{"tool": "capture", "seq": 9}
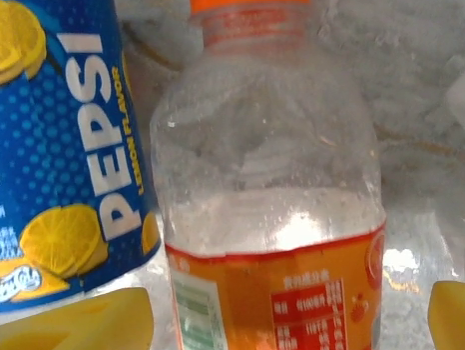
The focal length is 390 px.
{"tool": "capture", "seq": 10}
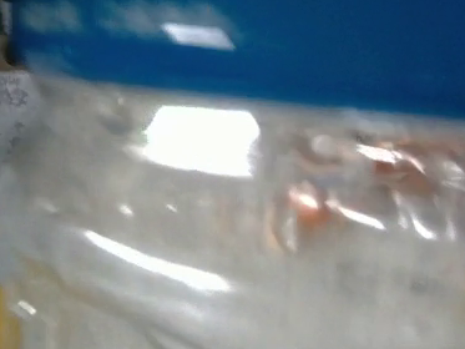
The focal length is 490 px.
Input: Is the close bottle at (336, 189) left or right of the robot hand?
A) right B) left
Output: A) right
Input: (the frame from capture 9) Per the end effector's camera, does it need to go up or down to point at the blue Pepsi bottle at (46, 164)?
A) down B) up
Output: B) up
